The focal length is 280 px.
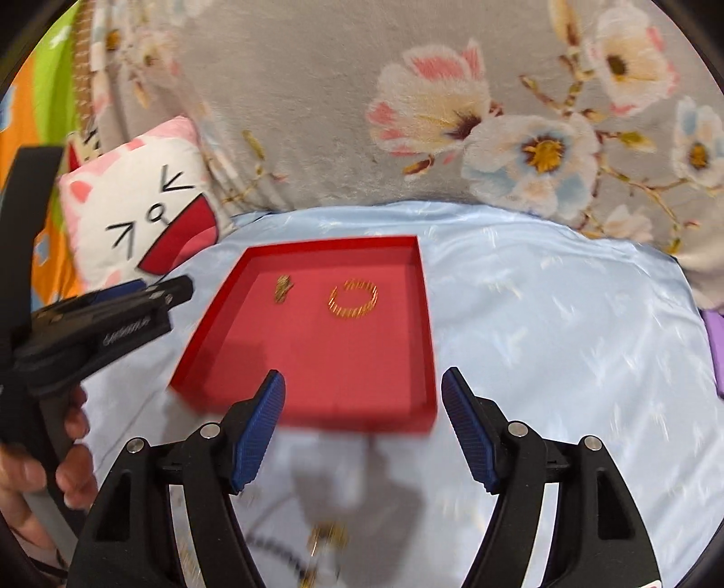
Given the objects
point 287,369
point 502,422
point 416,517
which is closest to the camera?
point 502,422

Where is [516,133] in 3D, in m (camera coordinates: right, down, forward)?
(0.211, -0.235, 0.290)

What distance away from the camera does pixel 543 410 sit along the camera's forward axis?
206 mm

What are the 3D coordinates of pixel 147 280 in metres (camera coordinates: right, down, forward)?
(-0.397, -0.044, 0.403)

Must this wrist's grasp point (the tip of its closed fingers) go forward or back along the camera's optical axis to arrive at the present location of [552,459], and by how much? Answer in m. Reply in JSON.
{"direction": "back", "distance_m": 0.069}

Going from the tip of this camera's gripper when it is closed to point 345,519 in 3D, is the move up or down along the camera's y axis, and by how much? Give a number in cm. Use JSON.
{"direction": "down", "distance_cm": 12.6}

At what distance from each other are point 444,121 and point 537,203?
0.20m

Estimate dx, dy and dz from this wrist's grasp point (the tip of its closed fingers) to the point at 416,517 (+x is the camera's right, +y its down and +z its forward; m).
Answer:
(0.039, 0.123, 0.034)

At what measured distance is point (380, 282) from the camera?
0.36m

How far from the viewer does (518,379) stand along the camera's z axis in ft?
0.78

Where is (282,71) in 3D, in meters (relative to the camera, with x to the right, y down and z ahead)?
(-0.121, -0.348, 0.297)

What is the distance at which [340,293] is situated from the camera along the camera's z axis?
1.158 feet

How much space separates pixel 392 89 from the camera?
29.7 cm

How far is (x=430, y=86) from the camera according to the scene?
27.8 centimetres

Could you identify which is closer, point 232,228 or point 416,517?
point 416,517

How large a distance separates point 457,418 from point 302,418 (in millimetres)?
147

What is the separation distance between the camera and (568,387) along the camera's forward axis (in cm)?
21.2

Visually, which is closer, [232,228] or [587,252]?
[587,252]

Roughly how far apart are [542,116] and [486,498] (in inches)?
17.10

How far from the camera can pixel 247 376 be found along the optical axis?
0.27m

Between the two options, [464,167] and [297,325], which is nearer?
[297,325]

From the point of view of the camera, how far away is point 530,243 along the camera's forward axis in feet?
1.14

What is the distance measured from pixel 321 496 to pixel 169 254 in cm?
46.6

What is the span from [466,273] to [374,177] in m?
0.22

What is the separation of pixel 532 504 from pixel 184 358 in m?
0.29

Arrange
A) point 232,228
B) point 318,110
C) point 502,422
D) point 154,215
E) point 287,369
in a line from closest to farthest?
point 502,422 → point 287,369 → point 318,110 → point 154,215 → point 232,228

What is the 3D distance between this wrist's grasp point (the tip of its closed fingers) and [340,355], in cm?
15.8
